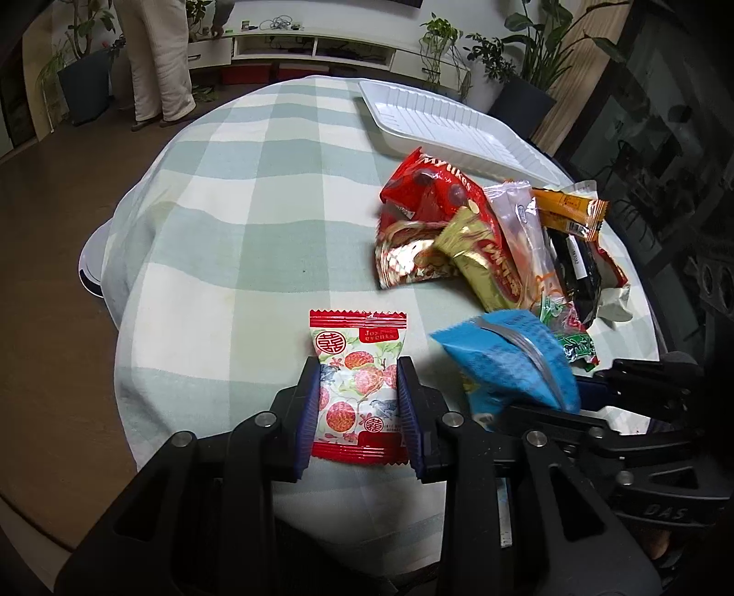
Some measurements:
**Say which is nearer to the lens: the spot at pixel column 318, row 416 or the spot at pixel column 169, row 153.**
The spot at pixel column 318, row 416

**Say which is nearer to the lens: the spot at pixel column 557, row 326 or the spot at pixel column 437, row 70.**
The spot at pixel column 557, row 326

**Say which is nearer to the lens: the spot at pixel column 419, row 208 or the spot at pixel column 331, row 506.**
The spot at pixel column 331, row 506

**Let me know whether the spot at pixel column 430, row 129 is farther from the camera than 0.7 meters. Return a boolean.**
False

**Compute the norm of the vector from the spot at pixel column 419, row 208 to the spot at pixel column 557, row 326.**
0.152 meters

